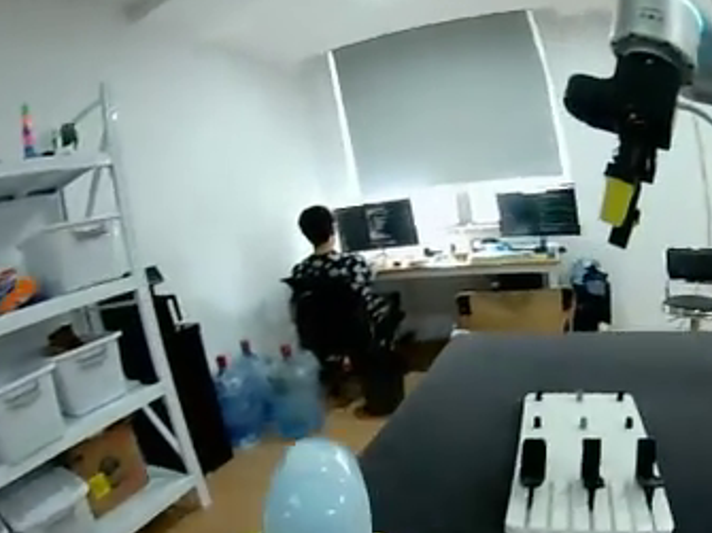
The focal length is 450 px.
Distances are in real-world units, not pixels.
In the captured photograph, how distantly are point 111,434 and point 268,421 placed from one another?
99.0 centimetres

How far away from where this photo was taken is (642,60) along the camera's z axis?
332 mm

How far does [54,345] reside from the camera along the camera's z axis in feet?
4.411

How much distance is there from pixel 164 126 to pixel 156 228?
0.610 meters

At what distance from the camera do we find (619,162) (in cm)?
33.1

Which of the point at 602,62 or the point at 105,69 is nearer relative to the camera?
the point at 105,69

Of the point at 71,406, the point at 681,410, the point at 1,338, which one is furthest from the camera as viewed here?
the point at 1,338

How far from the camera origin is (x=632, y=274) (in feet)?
8.677

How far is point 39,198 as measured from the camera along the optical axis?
155.7 centimetres

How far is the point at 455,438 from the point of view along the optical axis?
0.512m

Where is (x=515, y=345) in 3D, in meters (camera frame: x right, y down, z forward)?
(0.318, 0.144, 0.841)

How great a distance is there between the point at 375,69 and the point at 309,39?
54.9 centimetres

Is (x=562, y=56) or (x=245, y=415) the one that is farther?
(x=562, y=56)

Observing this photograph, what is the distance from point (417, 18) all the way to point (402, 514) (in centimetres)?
324.4

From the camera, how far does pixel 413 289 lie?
10.513 feet

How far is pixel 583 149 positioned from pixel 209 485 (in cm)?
301.3

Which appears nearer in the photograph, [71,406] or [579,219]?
[71,406]

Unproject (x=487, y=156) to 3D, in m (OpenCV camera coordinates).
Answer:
(0.917, -0.804, 3.002)

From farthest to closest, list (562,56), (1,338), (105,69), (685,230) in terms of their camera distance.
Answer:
1. (562,56)
2. (685,230)
3. (105,69)
4. (1,338)

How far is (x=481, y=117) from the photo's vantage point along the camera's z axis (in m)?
2.984

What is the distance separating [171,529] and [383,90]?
3145 mm

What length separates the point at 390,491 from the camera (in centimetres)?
41.6

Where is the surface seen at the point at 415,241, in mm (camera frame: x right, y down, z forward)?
(397, -178, 3000)
